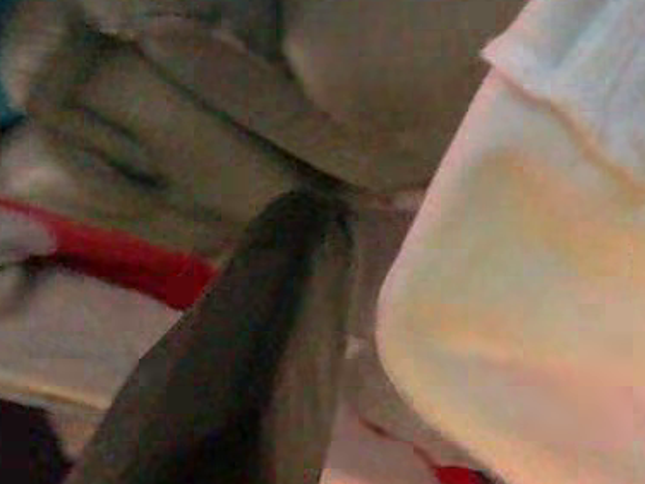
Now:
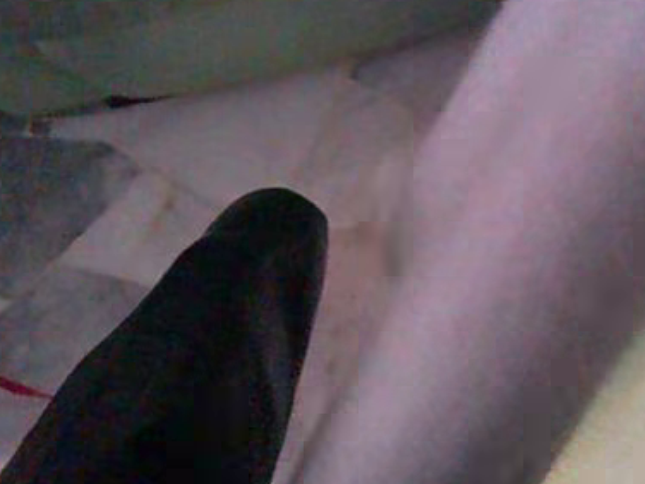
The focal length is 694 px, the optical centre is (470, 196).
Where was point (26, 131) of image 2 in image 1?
[376, 203]
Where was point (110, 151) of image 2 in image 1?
hidden
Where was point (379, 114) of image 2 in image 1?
out of view
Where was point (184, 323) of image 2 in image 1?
on the gripper
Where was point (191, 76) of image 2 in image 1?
hidden
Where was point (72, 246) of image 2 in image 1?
hidden
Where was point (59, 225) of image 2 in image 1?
hidden
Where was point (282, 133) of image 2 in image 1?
hidden
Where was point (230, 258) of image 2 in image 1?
on the gripper
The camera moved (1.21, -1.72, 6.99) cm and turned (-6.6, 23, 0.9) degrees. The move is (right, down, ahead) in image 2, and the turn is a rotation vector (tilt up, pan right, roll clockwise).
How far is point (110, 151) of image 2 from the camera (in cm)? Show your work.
In image 1: hidden, so can't triangulate
Estimated depth ≈ 87.9 cm
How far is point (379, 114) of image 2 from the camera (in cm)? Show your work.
In image 1: out of view, so can't triangulate
Estimated depth ≈ 84.7 cm
